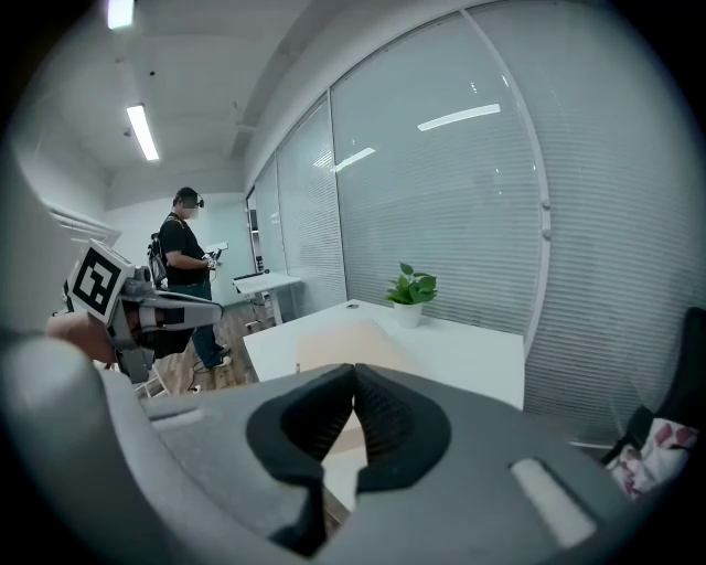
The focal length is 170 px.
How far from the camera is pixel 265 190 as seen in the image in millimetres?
2119

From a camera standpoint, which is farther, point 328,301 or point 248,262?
point 248,262

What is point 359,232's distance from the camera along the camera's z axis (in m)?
1.017

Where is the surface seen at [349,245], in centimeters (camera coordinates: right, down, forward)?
(-3.9, -25.0, 111.0)

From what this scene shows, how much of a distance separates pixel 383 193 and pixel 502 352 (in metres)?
0.866

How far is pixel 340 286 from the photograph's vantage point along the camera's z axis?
1.271 metres

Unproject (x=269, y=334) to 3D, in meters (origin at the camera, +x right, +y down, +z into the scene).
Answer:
(-0.332, 0.205, 0.594)

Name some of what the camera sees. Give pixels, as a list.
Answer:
- pale slab (343, 349)

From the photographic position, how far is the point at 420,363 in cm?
38.9

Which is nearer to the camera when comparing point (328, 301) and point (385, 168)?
point (385, 168)

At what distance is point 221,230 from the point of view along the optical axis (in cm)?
294.6

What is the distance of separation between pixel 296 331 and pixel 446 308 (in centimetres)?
67.6

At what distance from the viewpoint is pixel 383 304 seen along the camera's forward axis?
1005 mm

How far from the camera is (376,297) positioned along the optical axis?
3.382 ft

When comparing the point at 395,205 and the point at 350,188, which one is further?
the point at 350,188

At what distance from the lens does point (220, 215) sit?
2881mm

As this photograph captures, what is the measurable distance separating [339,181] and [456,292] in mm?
996

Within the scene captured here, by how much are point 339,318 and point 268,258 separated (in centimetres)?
226.6
